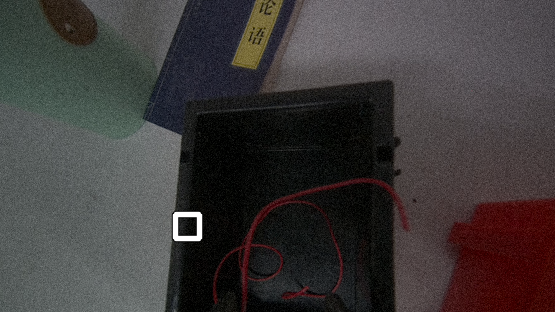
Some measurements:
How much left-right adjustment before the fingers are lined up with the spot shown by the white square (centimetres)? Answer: 5.3 left
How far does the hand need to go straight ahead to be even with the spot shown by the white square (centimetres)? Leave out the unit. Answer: 3.8
